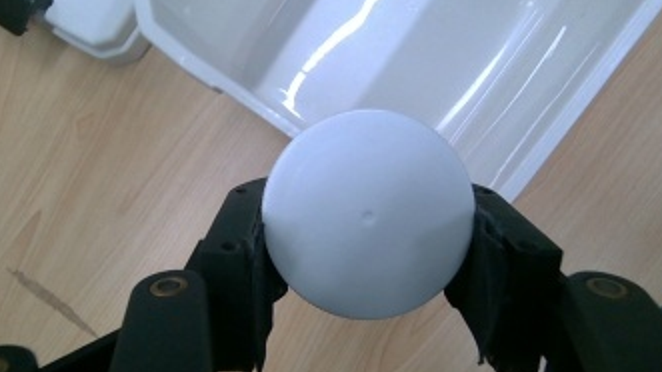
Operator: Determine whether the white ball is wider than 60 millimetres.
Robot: no
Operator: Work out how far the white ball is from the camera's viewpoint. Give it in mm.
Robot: 88 millimetres
